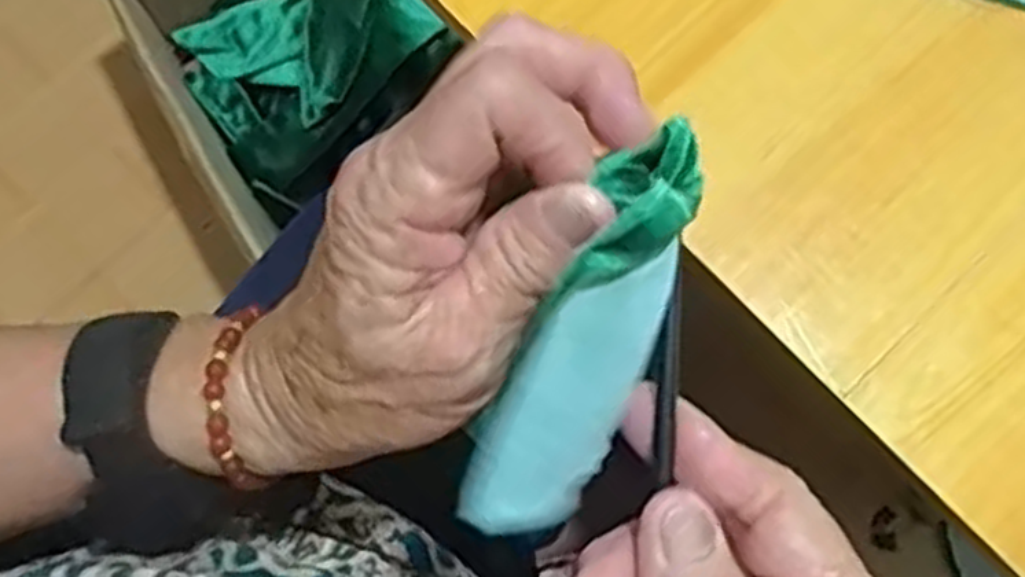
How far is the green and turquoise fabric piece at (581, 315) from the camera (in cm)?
26.9
